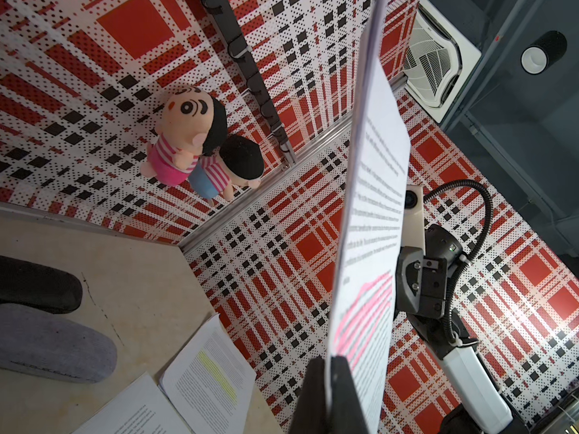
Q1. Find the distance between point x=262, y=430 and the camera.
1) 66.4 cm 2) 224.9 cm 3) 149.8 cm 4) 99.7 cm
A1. 1)

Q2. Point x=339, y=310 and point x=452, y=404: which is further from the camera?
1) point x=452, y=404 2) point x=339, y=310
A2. 1)

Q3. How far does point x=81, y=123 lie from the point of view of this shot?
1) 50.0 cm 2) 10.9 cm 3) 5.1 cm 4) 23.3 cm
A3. 1)

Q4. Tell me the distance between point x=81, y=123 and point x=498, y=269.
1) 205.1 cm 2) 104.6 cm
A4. 2)

